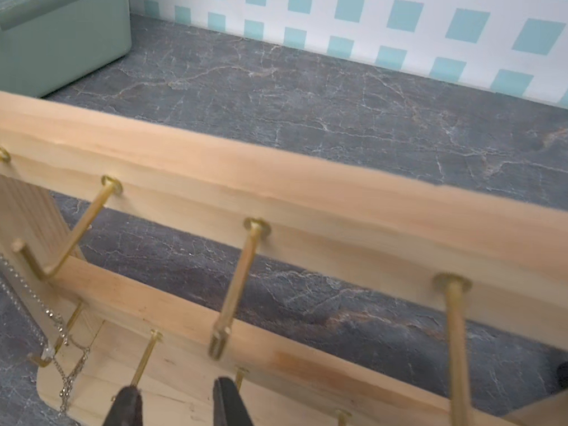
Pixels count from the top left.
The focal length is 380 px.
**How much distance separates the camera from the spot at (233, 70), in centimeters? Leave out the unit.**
45.3

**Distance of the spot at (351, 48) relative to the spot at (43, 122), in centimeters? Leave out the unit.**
48.9

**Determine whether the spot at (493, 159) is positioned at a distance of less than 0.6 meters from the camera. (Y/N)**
Y

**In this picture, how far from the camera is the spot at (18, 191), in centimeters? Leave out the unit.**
12.8

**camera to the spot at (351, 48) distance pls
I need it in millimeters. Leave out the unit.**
525

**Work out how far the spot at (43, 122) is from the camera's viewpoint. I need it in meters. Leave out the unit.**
0.091

